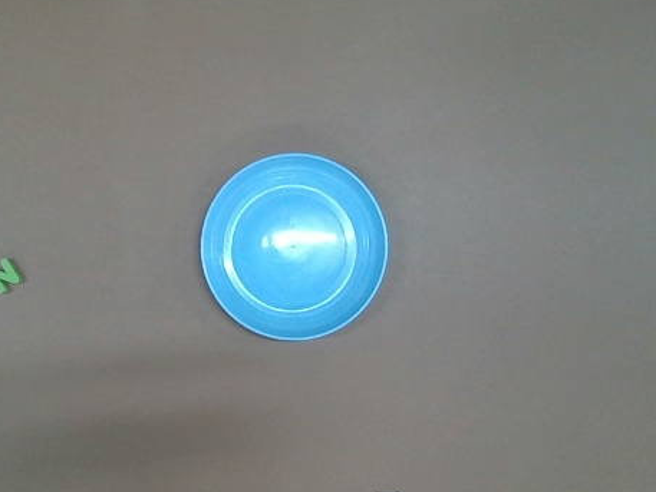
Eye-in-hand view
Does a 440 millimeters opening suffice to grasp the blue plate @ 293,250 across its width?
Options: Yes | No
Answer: Yes
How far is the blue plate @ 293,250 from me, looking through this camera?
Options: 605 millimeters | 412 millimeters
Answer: 605 millimeters
